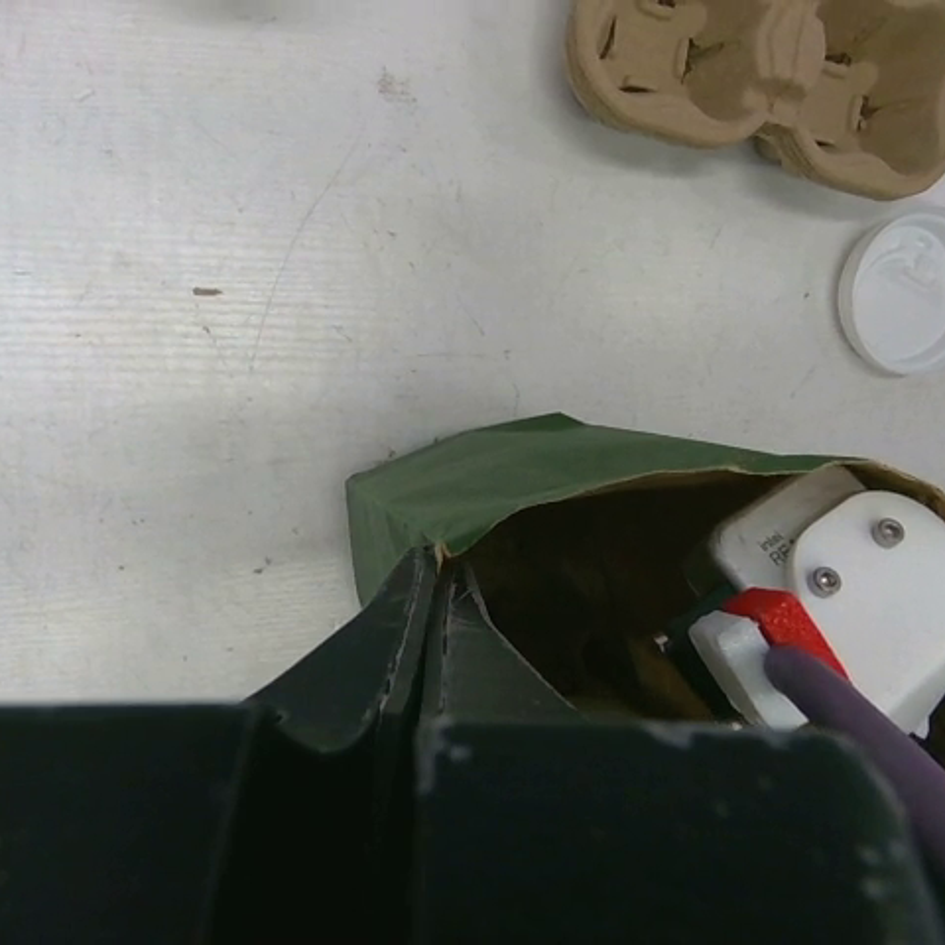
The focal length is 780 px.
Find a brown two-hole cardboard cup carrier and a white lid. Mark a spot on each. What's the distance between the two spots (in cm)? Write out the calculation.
Brown two-hole cardboard cup carrier: pixel (849, 89), depth ≈ 41.2 cm
White lid: pixel (914, 290), depth ≈ 44.5 cm
Offset in the image plane ≈ 11.4 cm
Depth offset = 44.5 - 41.2 = 3.3 cm
Total distance = sqrt(offset in the image plane^2 + depth offset^2) = sqrt(11.4^2 + 3.3^2) = 11.9 cm
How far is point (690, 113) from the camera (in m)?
0.35
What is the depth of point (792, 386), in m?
0.44
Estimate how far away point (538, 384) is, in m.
0.40
